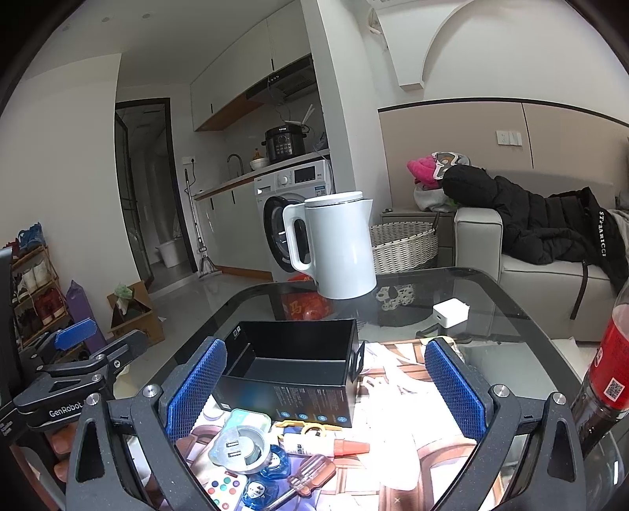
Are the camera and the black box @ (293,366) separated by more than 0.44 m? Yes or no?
No
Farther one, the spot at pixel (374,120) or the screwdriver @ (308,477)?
I'd go with the spot at pixel (374,120).
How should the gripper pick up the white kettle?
Grasp it by the handle and keep it upright in case there is liquid inside.
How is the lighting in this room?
Bright and fairly even
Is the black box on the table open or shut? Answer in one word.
Open
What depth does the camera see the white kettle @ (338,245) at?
I'd estimate 0.50 m.
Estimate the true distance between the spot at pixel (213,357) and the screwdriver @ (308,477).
Approximately 0.16 m.
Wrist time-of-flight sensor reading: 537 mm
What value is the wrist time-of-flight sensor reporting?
537 mm
